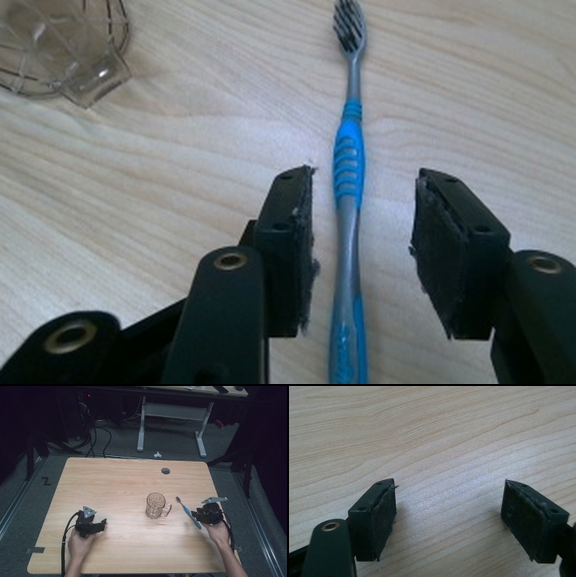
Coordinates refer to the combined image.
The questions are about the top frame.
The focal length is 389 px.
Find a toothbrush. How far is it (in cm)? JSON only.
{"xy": [346, 183], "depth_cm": 14.8}
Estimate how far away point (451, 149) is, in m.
0.167
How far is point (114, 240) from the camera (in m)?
0.150
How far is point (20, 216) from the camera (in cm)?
15.3
